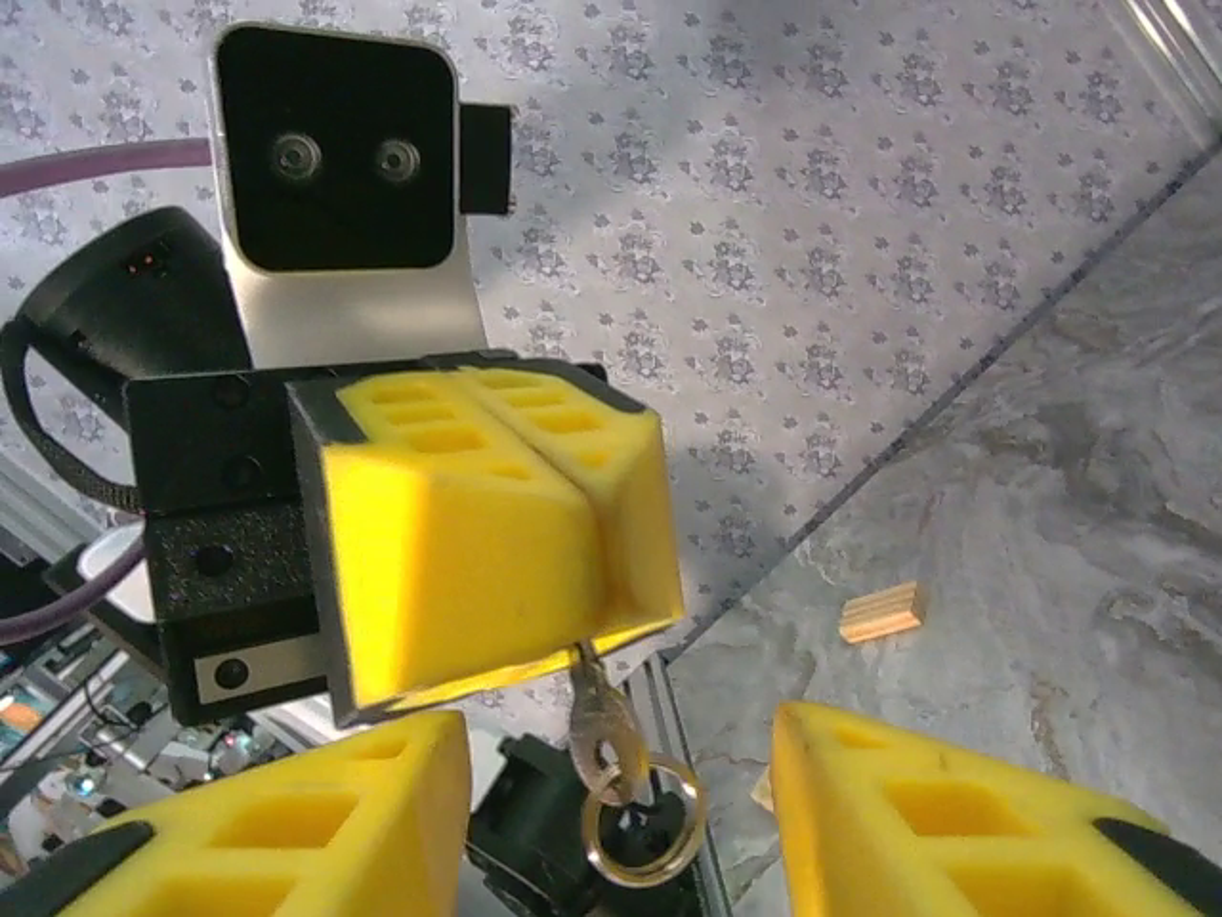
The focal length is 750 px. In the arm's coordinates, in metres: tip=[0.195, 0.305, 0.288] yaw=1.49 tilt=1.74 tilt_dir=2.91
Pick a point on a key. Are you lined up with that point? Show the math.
Key: pixel (596, 732)
Spot straight below the gripper: (622, 741)
Offset right in the image ≈ -0.002 m
Offset up in the image ≈ 0.001 m
Image right, in the arm's axes = (cos(yaw), sin(yaw)) = (cos(1.49), sin(1.49)) = (0.081, 0.997)
Image up, in the arm's axes = (-sin(yaw), cos(yaw)) = (-0.997, 0.081)
Move = offset right × image right + offset up × image up = -0.002 × (0.081, 0.997) + 0.001 × (-0.997, 0.081) = (-0.001, -0.002) m
New position = tip + move = (0.195, 0.305) + (-0.001, -0.002) = (0.194, 0.303) m
Distance to move = √((-0.001)² + (-0.002)²) = 0.002 m
Lined up (within 0.02 m)? 0.002 < 0.02, so yes
